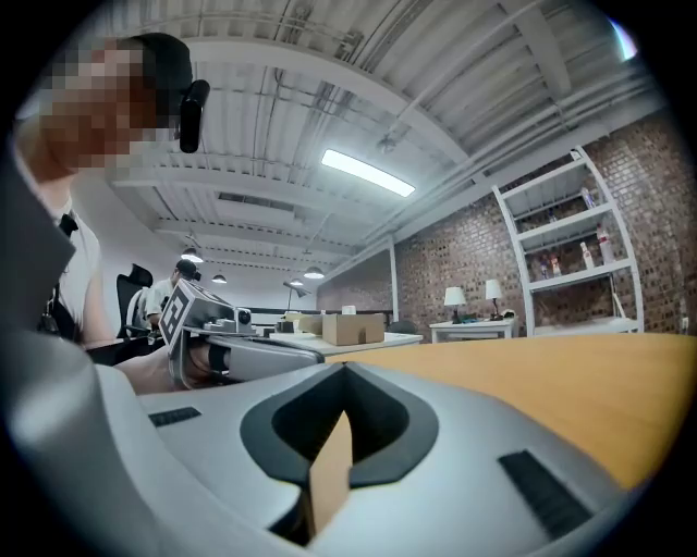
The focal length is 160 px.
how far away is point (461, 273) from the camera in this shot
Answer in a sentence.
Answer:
The depth is 2.03 meters.
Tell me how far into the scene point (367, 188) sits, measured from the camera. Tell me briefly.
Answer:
2.66 meters or so.
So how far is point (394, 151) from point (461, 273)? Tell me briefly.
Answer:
approx 2.07 meters
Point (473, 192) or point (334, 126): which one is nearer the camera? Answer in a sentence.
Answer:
Point (334, 126) is nearer the lens.
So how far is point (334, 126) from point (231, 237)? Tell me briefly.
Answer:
Roughly 3.17 meters.
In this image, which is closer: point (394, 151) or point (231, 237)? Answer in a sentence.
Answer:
The nearer one is point (394, 151).
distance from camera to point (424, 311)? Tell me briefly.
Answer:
Maybe 2.39 meters.
